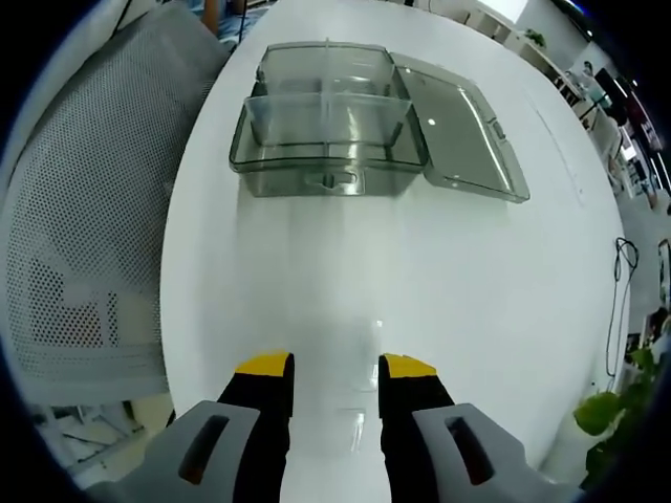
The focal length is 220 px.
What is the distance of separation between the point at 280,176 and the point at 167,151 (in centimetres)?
15.1

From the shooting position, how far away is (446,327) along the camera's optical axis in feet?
0.459

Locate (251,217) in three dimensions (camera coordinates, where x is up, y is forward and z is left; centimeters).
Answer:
(2.8, 14.6, 6.0)

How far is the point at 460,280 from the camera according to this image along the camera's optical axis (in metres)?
0.147

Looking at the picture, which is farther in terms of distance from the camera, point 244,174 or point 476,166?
point 476,166

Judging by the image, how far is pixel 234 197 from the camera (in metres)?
0.148

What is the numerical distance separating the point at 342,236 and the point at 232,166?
8.3 centimetres

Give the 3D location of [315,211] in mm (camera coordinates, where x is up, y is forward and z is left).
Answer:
(31, 150, 15)

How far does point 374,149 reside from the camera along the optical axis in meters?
0.163

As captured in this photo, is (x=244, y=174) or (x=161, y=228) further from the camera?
(x=161, y=228)

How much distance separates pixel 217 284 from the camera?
13.5 cm

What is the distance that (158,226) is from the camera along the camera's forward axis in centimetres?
14.3

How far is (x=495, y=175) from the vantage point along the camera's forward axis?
0.145 m

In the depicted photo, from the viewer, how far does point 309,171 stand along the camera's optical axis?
4.54 inches

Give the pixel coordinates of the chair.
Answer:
(93,210)

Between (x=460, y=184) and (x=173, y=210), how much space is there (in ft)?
0.704

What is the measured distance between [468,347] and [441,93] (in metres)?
0.233
